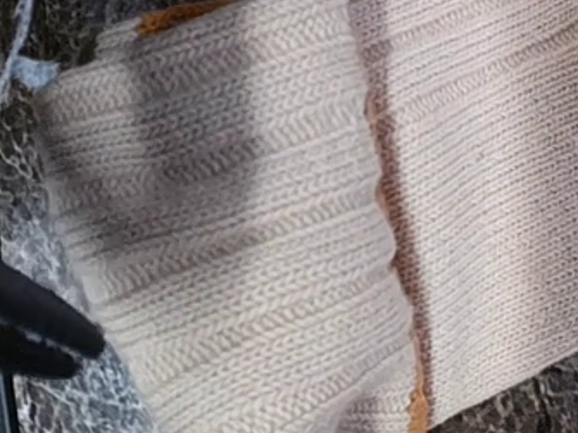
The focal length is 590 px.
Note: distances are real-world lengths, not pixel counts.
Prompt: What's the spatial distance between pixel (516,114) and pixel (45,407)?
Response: The vector from pixel (516,114) to pixel (45,407) has a length of 10.8 centimetres.

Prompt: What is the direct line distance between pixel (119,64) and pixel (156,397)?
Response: The actual distance between pixel (119,64) and pixel (156,397) is close to 4.4 centimetres.

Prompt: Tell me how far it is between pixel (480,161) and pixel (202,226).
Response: The direct distance between pixel (480,161) and pixel (202,226) works out to 4.6 centimetres.

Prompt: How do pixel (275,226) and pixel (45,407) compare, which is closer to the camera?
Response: Comparing pixel (275,226) and pixel (45,407), the smaller distance from the camera belongs to pixel (275,226).

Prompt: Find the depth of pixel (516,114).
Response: The distance between the lens and pixel (516,114) is 9.1 centimetres.

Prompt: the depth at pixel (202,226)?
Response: The estimated depth of pixel (202,226) from the camera is 7.3 centimetres.

